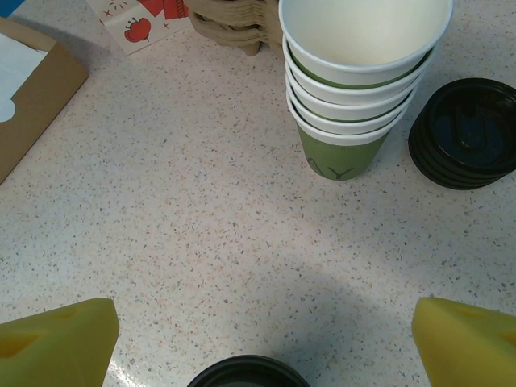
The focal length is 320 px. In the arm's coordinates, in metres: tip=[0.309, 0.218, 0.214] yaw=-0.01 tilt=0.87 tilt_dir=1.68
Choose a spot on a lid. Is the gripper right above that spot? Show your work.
Lid: pixel (468, 117)
Spot straight below the gripper: (295, 323)
Gap right in the picture ≈ 0.164 m
Gap up in the picture ≈ 0.167 m
Picture right, in the arm's axes = (cos(yaw), sin(yaw)) = (cos(-0.01), sin(-0.01)) = (1.000, -0.010)
Picture up, in the arm's axes = (-sin(yaw), cos(yaw)) = (0.010, 1.000)
Move = gap right × picture right + gap up × picture up = 0.164 × (1.000, -0.010) + 0.167 × (0.010, 1.000) = (0.166, 0.165) m
Goal = tip + move = (0.309, 0.218) + (0.166, 0.165) = (0.475, 0.383) m
Distance to move = √(0.166² + 0.165²) = 0.234 m
Lined up (within 0.02 m)? 0.234 ≥ 0.02, so no
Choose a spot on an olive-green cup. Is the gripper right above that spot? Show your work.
Olive-green cup: pixel (341, 157)
Spot straight below the gripper: (295, 323)
Gap right in the picture ≈ 0.046 m
Gap up in the picture ≈ 0.121 m
Picture right, in the arm's axes = (cos(yaw), sin(yaw)) = (cos(-0.01), sin(-0.01)) = (1.000, -0.010)
Picture up, in the arm's axes = (-sin(yaw), cos(yaw)) = (0.010, 1.000)
Move = gap right × picture right + gap up × picture up = 0.046 × (1.000, -0.010) + 0.121 × (0.010, 1.000) = (0.047, 0.121) m
Goal = tip + move = (0.309, 0.218) + (0.047, 0.121) = (0.356, 0.339) m
Distance to move = √(0.047² + 0.121²) = 0.130 m
Lined up (within 0.02 m)? 0.130 ≥ 0.02, so no
